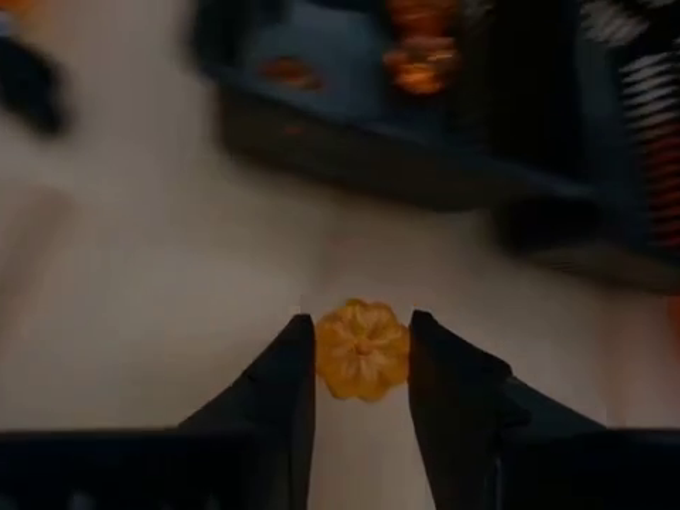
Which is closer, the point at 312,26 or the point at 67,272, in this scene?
the point at 67,272

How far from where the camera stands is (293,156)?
5.36 inches

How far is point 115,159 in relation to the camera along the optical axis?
13.1 centimetres

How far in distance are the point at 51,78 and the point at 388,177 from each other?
10.0cm

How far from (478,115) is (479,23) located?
0.144ft

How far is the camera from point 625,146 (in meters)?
0.217

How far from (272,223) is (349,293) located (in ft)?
0.109

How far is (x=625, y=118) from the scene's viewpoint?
226 mm

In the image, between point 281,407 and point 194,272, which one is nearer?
point 281,407

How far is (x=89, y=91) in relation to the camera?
13.4 cm

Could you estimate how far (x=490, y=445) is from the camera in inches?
2.48

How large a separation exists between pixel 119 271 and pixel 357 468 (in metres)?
0.088

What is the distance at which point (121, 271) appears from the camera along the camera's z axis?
12.3 cm

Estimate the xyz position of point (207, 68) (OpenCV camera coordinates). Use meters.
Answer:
(-0.028, -0.039, 0.096)

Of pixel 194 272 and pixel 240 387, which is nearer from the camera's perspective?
pixel 240 387

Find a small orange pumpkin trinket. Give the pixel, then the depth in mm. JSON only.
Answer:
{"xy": [363, 352], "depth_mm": 104}

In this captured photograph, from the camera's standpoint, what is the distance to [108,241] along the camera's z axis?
0.407ft

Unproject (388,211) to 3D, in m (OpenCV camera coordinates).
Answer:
(0.017, -0.015, 0.163)
